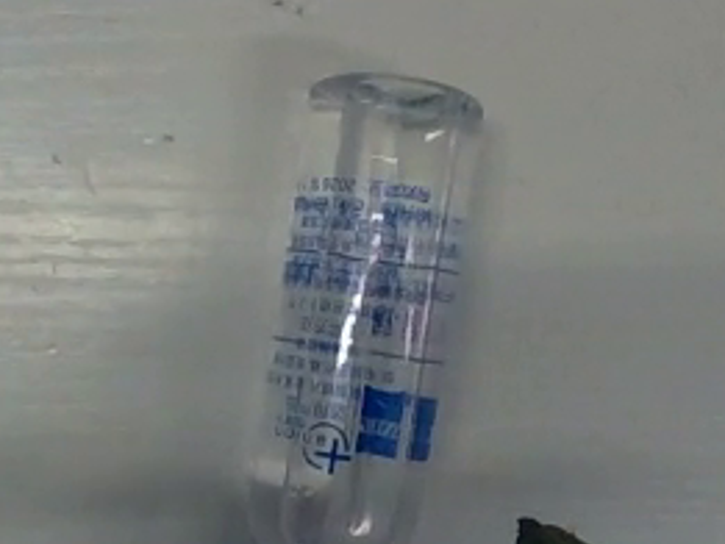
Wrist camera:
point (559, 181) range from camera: 23 cm
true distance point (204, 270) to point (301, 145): 3 cm
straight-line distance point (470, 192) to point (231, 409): 6 cm
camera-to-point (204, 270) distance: 21 cm
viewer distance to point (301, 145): 20 cm
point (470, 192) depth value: 22 cm
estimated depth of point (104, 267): 21 cm
